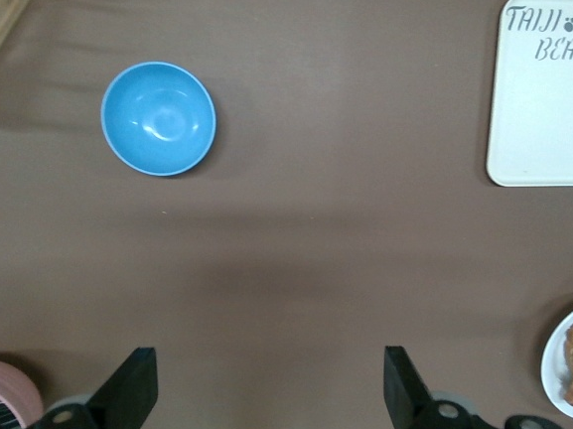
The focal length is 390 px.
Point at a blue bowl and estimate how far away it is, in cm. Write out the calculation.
Location: (157, 109)
Edge pixels: (101, 118), (214, 118)
Apparent size = 214 − 101 = 113 px
Actual size ≈ 13.5 cm
Distance from the camera = focal length × actual size / apparent size = 390 × 13.5 / 113 = 46.6 cm
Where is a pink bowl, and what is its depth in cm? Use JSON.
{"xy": [0, 378], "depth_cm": 50.3}
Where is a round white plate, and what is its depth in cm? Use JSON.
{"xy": [554, 370], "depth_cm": 62.5}
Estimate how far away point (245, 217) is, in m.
0.547
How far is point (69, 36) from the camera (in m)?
0.485
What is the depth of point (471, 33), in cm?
52.5
